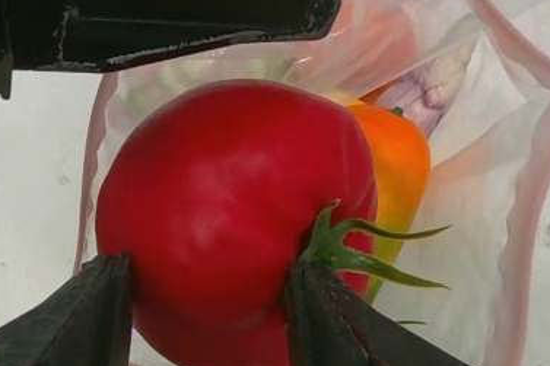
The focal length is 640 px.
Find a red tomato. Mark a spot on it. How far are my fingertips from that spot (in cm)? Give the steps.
Where the fingertips would meet: at (208, 273), depth ≈ 14.9 cm
Red tomato: at (245, 156), depth ≈ 13.9 cm
Forward = object depth − fingertip depth = 13.9 − 14.9 = -1.0 cm
Right of the fingertips ≈ 0.8 cm
Down from the fingertips ≈ -2.7 cm
Distance = √(forward² + right² + down²) = √((-1.0)² + 0.8² + (-2.7)²) = 3.0 cm
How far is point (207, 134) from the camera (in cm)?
14.2
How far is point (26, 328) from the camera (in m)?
0.096
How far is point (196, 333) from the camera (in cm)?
14.3
